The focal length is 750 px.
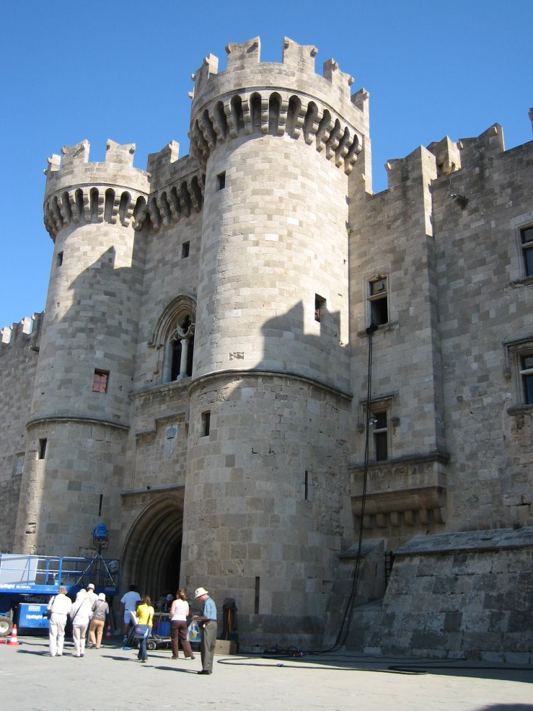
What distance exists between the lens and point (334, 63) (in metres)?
20.9

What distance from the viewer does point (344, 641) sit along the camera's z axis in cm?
1519

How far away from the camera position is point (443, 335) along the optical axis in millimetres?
17802

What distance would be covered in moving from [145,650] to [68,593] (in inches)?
278

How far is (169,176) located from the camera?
78.2 feet

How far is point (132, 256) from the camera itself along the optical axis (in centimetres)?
2402

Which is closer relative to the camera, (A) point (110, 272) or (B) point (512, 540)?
(B) point (512, 540)

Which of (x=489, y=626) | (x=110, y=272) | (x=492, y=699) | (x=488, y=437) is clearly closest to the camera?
(x=492, y=699)

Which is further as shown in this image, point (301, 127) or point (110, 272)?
point (110, 272)

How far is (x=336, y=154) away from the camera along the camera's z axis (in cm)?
2080

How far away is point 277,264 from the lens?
60.0ft

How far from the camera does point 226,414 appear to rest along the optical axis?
55.5 ft

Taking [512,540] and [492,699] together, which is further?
[512,540]

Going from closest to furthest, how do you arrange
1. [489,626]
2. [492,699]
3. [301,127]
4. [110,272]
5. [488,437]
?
[492,699]
[489,626]
[488,437]
[301,127]
[110,272]

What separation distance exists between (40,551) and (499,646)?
1246 cm

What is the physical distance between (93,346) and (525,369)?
12.5m

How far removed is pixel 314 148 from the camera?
2010 cm

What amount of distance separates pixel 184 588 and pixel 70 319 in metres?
9.78

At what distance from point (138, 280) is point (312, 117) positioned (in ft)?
25.5

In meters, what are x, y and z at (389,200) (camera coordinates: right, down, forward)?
(3.26, -4.09, 19.83)

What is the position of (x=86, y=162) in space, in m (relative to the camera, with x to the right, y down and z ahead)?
(-5.74, -6.17, 24.01)

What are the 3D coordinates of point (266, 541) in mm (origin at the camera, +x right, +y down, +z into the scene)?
(0, 3883, 15691)

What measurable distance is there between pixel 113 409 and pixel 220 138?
8.32m
